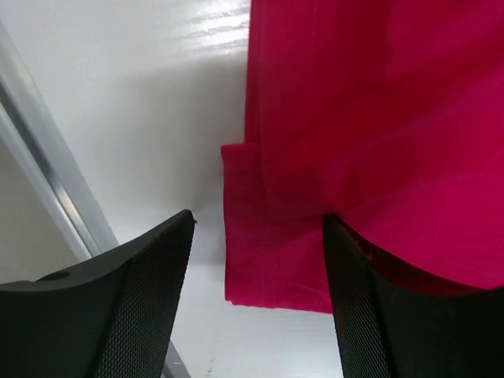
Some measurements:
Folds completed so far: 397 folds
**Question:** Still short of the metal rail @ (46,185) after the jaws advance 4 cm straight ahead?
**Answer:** No.

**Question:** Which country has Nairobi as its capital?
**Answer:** Kenya

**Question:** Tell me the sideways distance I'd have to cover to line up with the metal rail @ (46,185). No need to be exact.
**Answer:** 11 cm left.

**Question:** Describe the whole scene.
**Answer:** A piece of bright red or crimson cloth lies on a pale, smooth surface, with part of it folded over. Two dark gripper fingers reach in from the bottom of the view, close to the cloth. A silvery strip runs diagonally along the left side.

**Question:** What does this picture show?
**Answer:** A close view of a folded red cloth on a light surface, with two black gripper fingers near its edge.

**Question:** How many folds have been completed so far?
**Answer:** 397 folds

